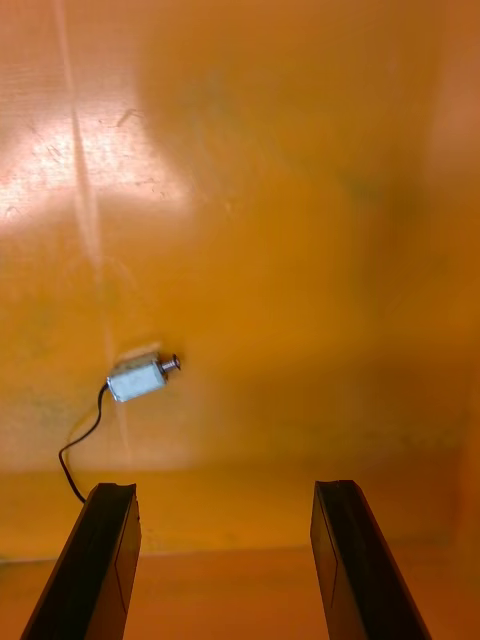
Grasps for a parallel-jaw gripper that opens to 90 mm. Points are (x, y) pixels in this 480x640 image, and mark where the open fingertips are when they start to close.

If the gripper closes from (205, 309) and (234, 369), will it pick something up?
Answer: No

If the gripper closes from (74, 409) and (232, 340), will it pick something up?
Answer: Yes

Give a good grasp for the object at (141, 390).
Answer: [[128, 332], [164, 404]]

